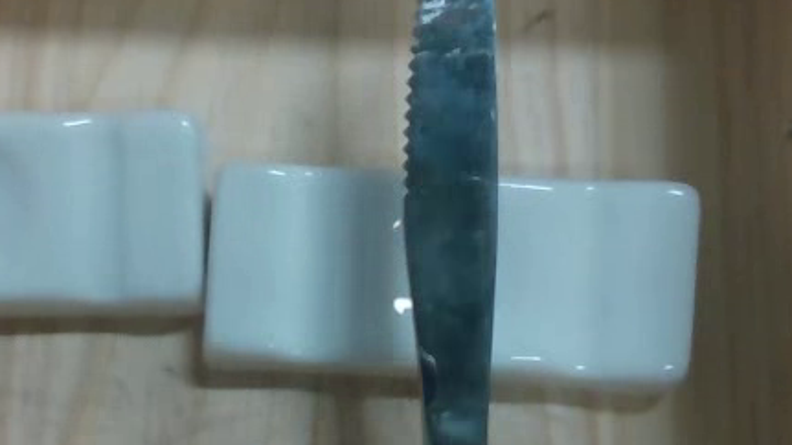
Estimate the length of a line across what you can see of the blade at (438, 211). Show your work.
Real size ≈ 1.5 cm
Endpoints: (405, 211), (495, 211)
Apparent size = 495 − 405 = 90 px
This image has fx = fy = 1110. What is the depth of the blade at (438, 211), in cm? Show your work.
Distance = focal length × real size / apparent size = 1110 × 1.5 / 90 = 18.5 cm
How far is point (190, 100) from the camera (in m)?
0.28
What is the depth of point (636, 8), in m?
0.28
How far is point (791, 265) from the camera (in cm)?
25.4
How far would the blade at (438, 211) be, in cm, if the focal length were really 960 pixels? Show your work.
Distance = focal length × real size / apparent size = 960 × 1.5 / 90 = 16.0 cm
